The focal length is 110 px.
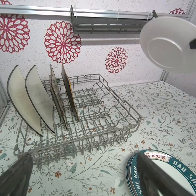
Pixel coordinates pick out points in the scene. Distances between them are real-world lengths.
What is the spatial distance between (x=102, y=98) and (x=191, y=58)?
46.3 cm

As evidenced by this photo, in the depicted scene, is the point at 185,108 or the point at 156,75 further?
the point at 156,75

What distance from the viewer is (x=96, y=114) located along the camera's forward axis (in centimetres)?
56.5

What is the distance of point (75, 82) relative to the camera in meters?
0.726

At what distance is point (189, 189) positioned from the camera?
12.87 inches

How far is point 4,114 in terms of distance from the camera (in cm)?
51.5

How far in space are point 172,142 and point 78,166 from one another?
0.378 m

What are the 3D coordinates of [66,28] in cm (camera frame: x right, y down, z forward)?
(-17.4, -35.1, 57.4)

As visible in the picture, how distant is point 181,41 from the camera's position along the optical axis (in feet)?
0.875

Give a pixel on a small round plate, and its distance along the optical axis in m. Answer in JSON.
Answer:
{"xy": [167, 47], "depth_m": 0.292}

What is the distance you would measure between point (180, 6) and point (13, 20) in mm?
984

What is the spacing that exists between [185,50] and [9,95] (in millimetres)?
454

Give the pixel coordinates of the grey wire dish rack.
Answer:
[74, 135]

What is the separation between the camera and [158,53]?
1.048 feet

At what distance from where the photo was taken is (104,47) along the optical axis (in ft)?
2.317

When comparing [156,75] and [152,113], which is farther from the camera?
[156,75]

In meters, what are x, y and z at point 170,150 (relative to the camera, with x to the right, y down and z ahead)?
(0.270, 0.183, 0.446)

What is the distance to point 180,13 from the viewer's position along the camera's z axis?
78.5 centimetres

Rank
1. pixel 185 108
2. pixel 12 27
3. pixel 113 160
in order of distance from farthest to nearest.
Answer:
pixel 185 108 > pixel 12 27 > pixel 113 160
